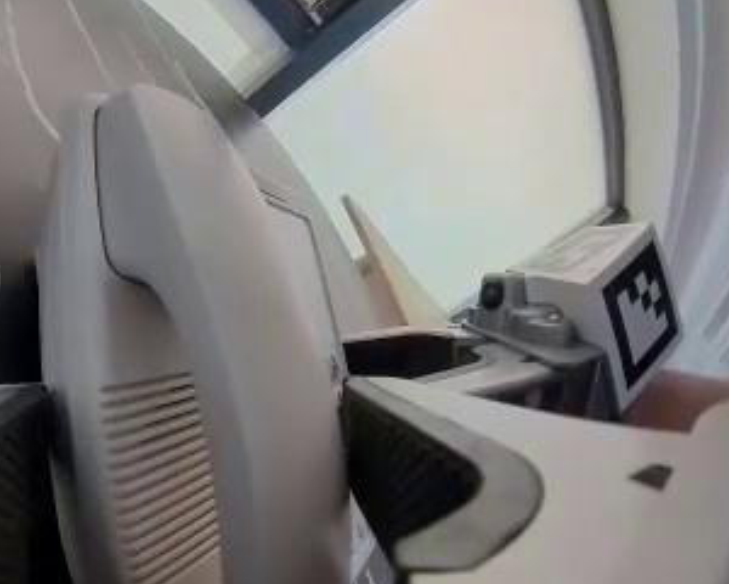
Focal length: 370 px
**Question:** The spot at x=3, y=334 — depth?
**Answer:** around 8.4 centimetres

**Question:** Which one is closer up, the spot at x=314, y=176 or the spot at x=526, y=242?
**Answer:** the spot at x=314, y=176

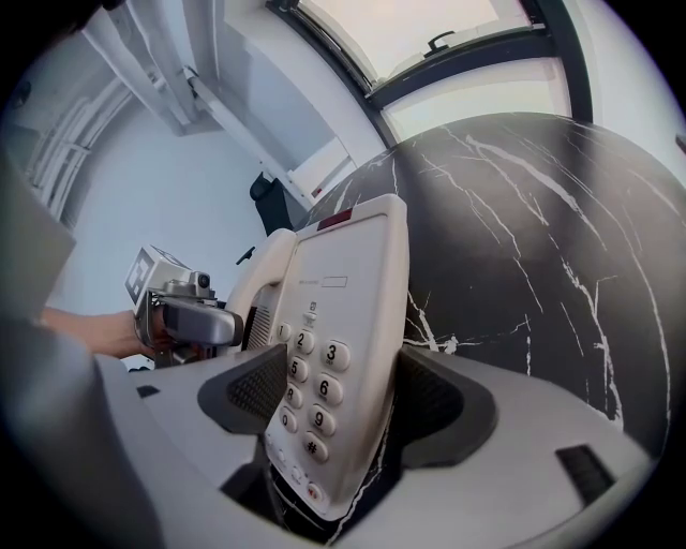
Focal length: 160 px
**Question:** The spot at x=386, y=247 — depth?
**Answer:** around 8.8 centimetres

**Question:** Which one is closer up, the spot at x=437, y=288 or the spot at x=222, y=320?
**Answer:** the spot at x=222, y=320

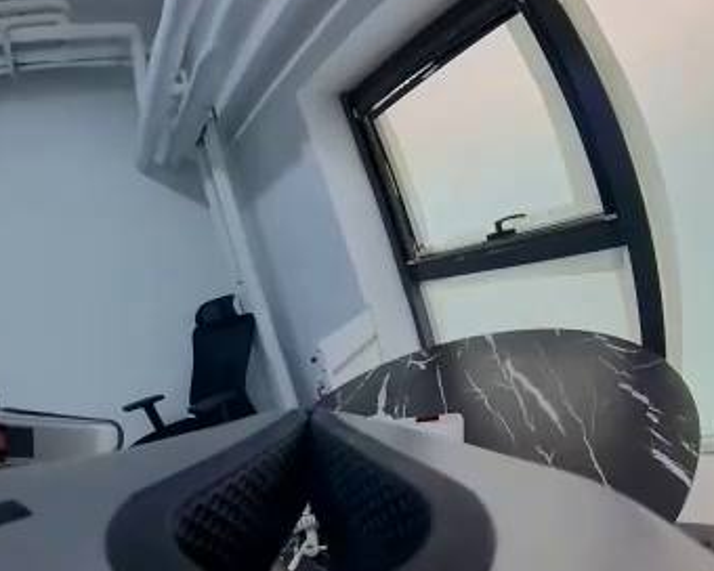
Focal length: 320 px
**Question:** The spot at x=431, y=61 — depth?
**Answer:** around 105.1 centimetres

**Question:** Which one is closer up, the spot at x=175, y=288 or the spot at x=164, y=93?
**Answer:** the spot at x=164, y=93

